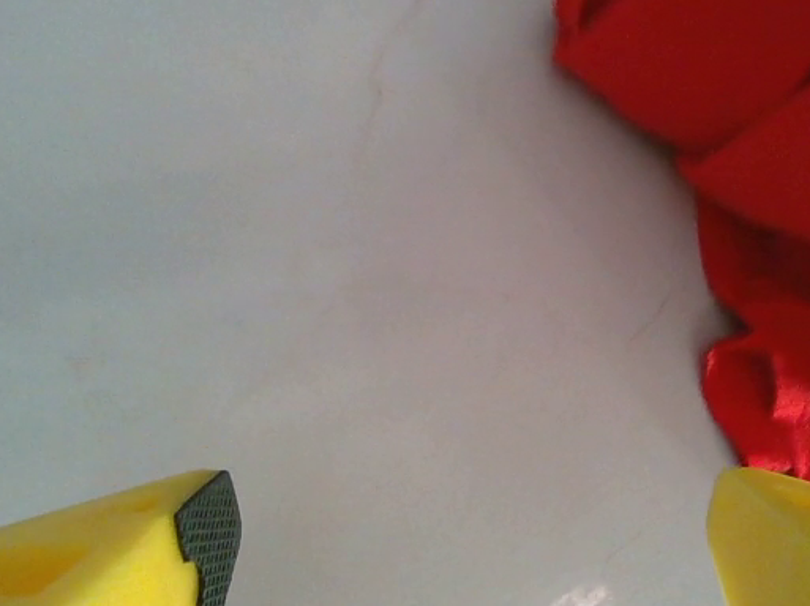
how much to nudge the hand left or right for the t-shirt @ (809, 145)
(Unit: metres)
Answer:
0.125 m to the right, roughly.
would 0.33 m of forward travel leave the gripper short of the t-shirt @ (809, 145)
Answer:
No.
